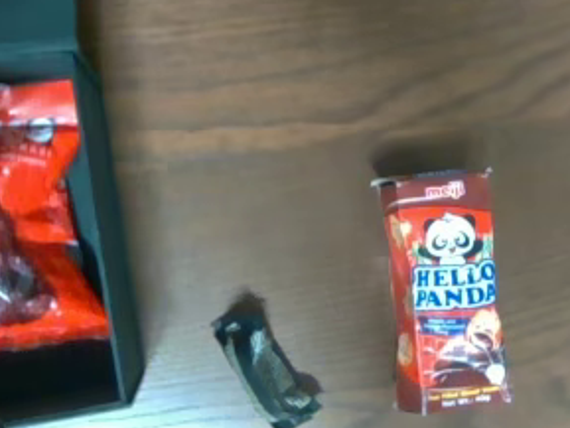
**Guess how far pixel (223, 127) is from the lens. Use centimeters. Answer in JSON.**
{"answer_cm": 40.9}

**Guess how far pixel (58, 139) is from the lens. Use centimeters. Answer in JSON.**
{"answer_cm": 35.1}

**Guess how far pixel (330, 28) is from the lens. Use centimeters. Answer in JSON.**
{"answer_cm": 41.9}

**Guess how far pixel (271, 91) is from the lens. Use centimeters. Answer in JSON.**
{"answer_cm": 41.3}

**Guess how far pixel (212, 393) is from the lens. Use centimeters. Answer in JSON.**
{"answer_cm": 40.4}

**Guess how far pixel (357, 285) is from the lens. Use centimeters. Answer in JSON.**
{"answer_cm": 41.6}

